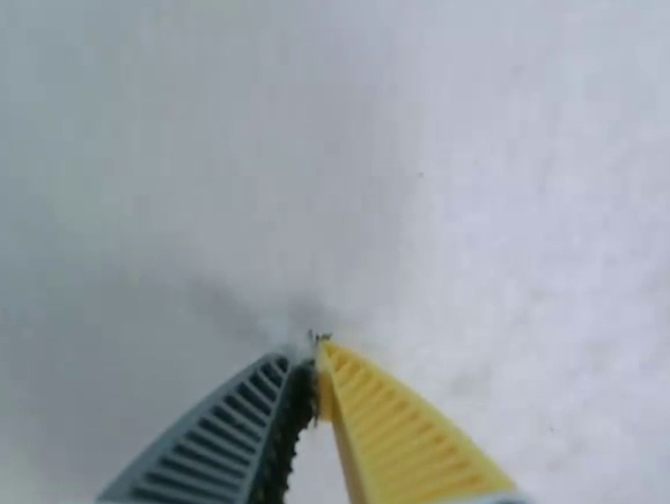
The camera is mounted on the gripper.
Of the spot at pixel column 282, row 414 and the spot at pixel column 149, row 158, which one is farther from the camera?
The spot at pixel column 149, row 158.
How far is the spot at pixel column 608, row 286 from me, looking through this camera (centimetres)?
~12.6 cm.
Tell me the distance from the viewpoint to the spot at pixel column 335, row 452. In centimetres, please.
~13.1 cm.
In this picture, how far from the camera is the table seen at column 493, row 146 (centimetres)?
~12.3 cm.
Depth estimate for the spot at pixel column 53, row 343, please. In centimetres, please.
~12.9 cm.
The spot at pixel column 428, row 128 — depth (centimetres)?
~12.3 cm.
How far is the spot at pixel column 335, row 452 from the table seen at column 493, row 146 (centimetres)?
~8.4 cm.
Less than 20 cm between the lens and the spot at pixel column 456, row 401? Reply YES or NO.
YES.
